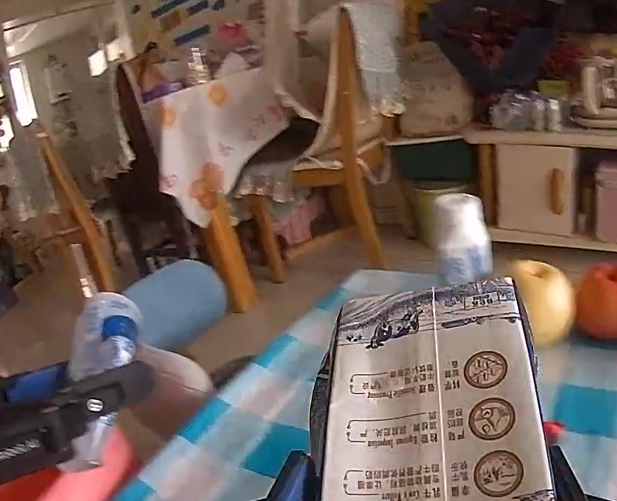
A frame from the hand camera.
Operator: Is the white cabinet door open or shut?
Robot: shut
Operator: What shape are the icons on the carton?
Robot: round, like circles
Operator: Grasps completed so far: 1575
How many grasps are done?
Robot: 1575 grasps
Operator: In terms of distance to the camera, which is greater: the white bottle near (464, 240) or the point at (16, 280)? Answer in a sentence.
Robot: When the white bottle near (464, 240) and the point at (16, 280) are compared by camera distance, the farther is the point at (16, 280).
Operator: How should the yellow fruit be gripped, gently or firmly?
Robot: gently
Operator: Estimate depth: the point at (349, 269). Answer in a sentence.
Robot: Measured from the camera, the point at (349, 269) is 175.2 cm away.
